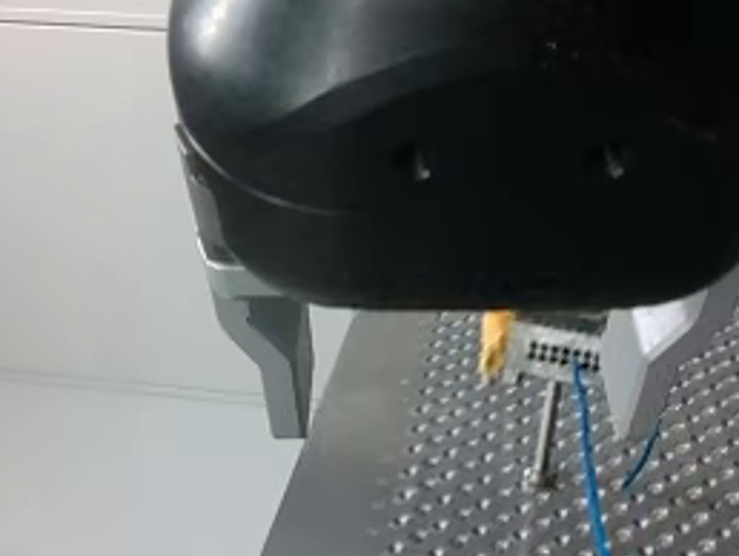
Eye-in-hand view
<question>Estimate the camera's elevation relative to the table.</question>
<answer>It's 29.5 cm up.</answer>
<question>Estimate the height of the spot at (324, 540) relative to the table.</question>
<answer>It's 0.0 cm up.</answer>
